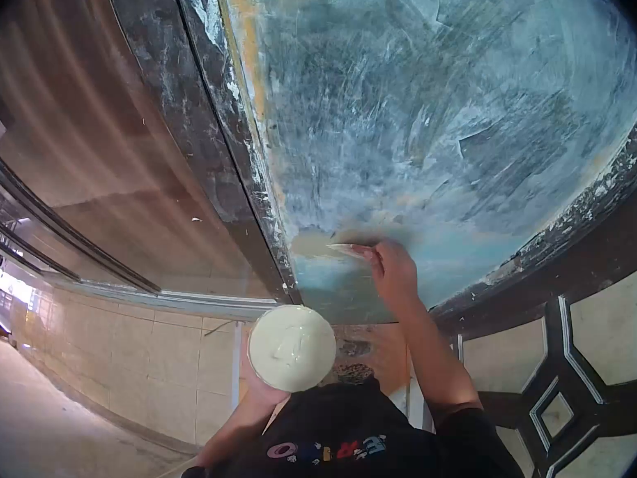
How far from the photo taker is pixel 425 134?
0.251 metres

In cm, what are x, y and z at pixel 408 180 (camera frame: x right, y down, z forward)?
(12.4, -8.1, 32.4)

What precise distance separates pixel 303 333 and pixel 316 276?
0.843 ft

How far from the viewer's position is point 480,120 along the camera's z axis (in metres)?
0.217

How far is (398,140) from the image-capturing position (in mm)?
264

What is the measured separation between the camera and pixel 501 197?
1.096 ft

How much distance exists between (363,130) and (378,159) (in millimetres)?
50

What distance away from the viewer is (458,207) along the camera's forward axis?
1.218ft

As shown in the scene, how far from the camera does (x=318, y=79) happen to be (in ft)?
0.661

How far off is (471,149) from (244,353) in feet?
1.500

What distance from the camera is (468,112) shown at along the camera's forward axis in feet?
0.696

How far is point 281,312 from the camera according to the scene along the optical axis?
0.430 metres

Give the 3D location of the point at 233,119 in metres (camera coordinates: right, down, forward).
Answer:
(-0.092, -0.132, 0.244)

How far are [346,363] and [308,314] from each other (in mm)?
1038

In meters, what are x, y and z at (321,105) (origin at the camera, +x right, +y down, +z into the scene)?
(0.004, -0.134, 0.229)

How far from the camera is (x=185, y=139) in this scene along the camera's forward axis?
271 mm

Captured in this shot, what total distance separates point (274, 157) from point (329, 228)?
18.4cm
